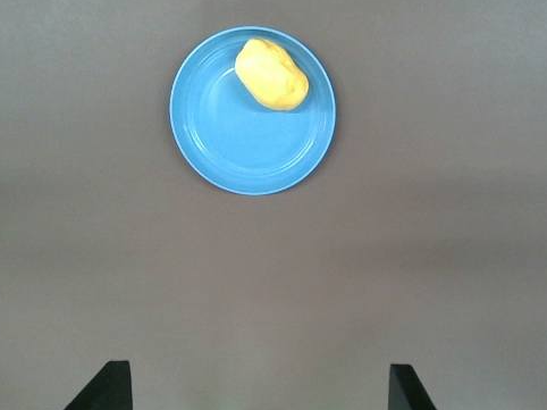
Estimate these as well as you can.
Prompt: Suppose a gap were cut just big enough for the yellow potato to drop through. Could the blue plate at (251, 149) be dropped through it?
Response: no

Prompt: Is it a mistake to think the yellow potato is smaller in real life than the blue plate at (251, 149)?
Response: no

